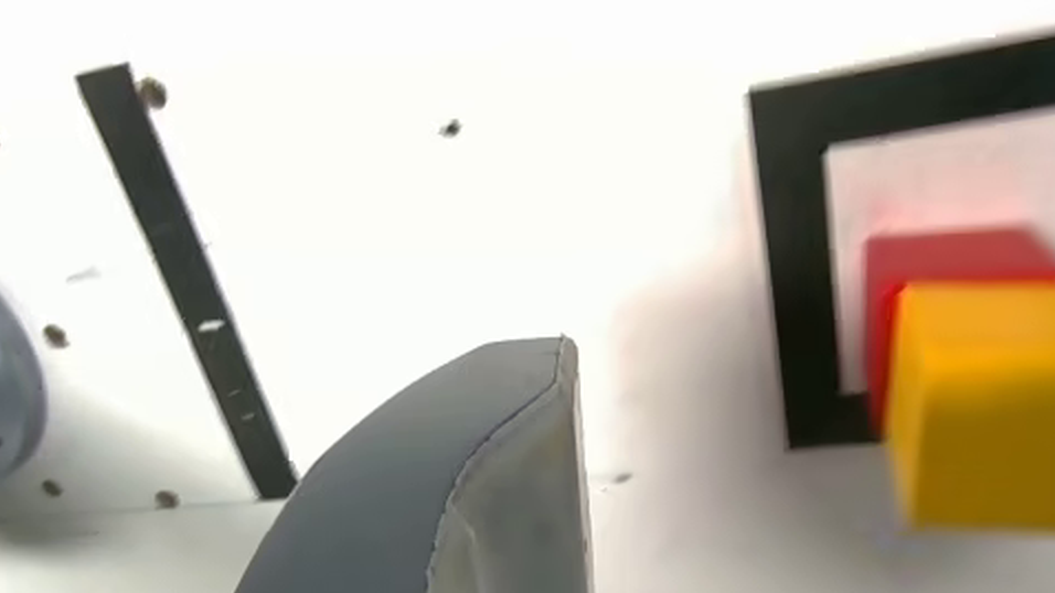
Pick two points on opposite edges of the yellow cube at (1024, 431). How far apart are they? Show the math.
Real size ≈ 5.2 cm
Edge pixels: (1023, 527), (1028, 284)
Size in the image = √((1028 - 1023)² + (527 - 284)²) = 243 px
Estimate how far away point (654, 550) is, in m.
0.29
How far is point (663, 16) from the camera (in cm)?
21.5
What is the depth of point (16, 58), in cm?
25.4
